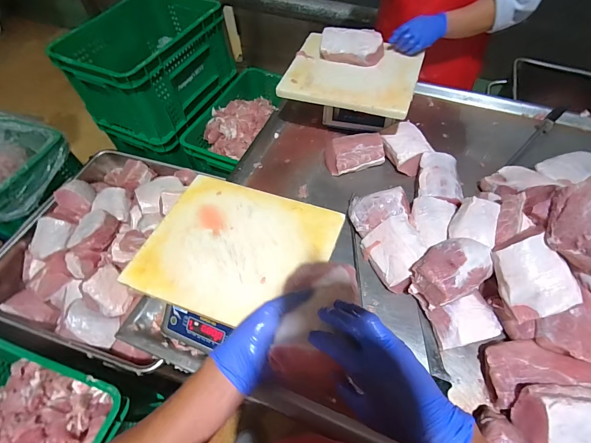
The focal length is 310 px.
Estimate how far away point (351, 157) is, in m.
0.906
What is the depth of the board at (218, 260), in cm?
64.7
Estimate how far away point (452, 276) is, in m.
0.634
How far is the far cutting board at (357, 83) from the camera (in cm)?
91.9
